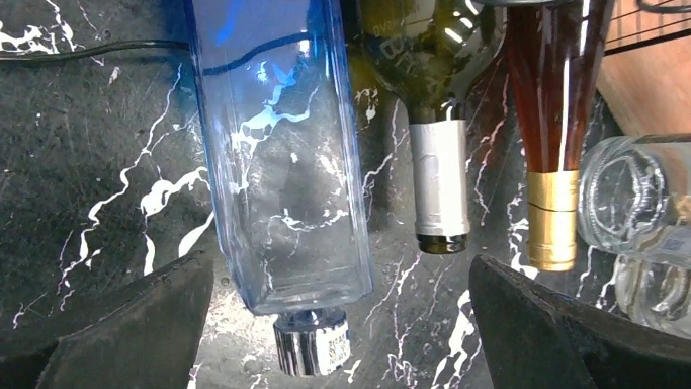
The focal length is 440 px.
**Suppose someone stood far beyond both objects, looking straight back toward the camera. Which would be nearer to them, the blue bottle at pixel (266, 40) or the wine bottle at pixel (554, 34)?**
the wine bottle

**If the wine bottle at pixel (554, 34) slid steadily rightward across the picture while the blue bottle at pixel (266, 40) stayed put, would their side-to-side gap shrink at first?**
no

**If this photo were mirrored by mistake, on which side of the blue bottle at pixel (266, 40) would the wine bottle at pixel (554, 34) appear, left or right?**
left

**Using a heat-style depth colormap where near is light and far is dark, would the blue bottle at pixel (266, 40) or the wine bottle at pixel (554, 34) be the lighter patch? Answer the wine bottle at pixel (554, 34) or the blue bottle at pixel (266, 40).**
the blue bottle

